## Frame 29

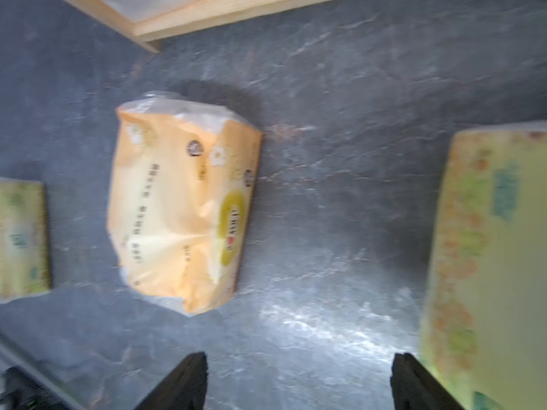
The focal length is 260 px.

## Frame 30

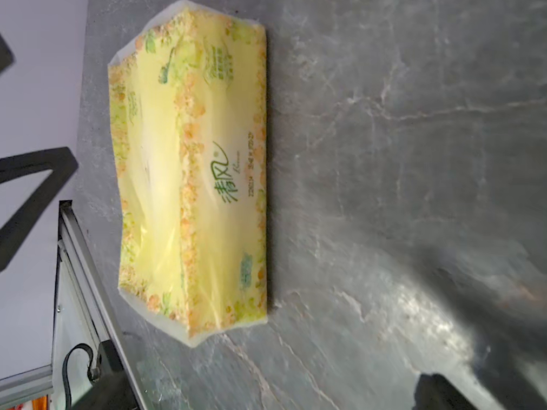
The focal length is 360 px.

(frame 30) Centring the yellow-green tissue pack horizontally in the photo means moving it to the right.
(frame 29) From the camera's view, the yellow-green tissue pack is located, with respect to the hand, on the left.
